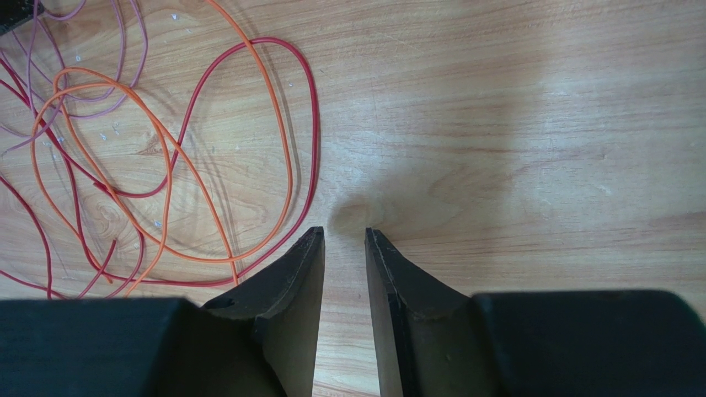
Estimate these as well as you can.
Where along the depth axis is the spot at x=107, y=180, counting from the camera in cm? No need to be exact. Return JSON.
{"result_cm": 20}
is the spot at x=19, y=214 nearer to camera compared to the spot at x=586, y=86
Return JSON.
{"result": false}
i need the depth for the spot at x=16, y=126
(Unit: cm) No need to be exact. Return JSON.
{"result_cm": 22}
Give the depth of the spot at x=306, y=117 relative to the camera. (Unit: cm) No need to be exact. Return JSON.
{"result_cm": 15}
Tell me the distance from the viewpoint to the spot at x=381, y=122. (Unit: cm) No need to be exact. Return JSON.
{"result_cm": 14}
